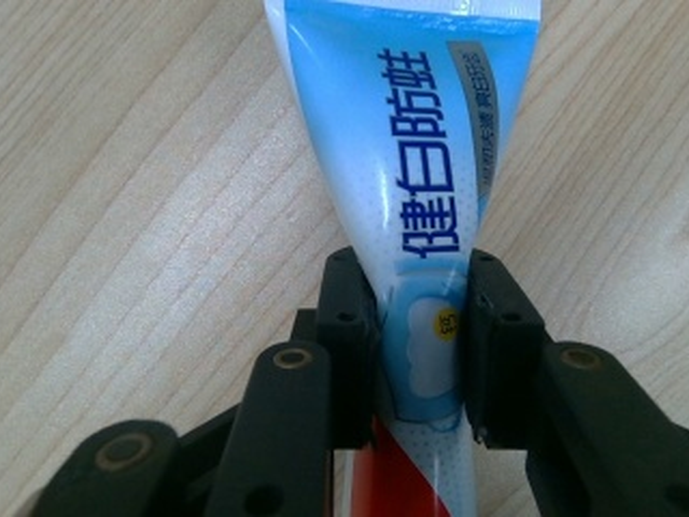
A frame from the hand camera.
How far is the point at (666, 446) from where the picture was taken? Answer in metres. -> Approx. 0.052 m
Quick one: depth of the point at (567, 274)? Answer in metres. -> Approx. 0.122 m
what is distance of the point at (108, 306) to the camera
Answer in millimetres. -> Approx. 126 mm
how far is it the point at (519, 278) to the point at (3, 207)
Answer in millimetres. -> Approx. 137 mm
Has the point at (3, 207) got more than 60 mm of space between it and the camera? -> Yes
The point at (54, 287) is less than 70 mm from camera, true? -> No
